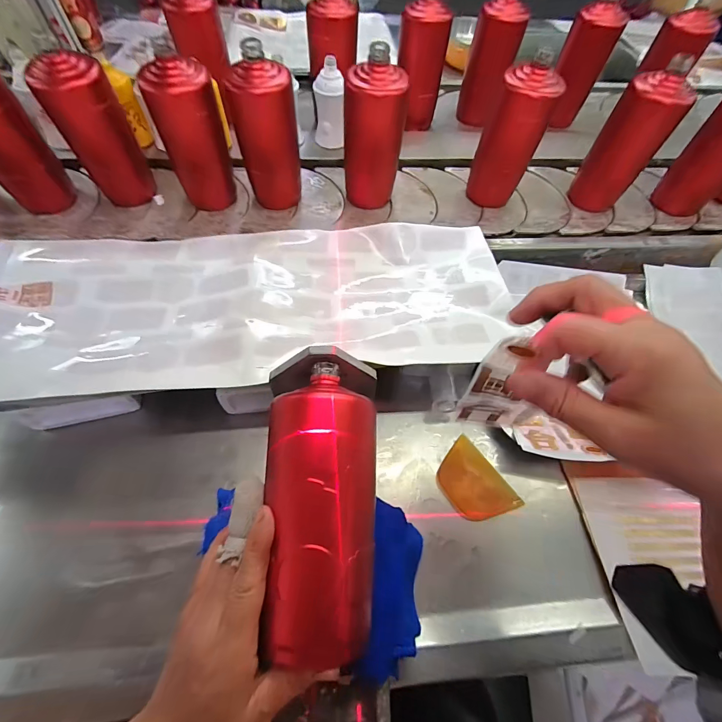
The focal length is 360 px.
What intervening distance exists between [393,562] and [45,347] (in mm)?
427

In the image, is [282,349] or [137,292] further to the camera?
[137,292]

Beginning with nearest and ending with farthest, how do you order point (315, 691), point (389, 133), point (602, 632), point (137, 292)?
point (315, 691) → point (602, 632) → point (137, 292) → point (389, 133)

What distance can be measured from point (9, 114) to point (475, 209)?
25.46 inches

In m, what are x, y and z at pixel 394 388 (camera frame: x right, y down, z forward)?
(0.040, 0.034, 0.430)

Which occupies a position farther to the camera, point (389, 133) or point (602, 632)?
point (389, 133)

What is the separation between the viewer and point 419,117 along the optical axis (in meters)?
0.680

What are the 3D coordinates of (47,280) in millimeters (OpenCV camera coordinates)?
(-376, -97, 427)

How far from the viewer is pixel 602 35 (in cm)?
62.1

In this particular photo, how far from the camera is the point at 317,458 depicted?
246 millimetres

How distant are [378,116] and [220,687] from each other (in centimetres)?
57.7

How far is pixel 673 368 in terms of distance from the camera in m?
0.156

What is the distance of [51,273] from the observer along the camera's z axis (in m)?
0.430

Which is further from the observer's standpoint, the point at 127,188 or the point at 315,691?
the point at 127,188

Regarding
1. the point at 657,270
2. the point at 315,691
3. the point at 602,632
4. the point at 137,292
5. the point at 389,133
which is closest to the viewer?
the point at 315,691

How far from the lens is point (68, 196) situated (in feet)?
1.749

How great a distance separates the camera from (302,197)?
0.581m

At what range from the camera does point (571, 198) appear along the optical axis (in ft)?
2.026

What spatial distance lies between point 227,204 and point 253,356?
32.5 cm

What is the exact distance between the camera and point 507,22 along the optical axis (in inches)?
23.85

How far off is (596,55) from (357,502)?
2.869 feet

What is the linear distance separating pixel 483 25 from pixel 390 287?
0.549m

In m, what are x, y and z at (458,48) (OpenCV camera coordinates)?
(0.236, -0.760, 0.867)
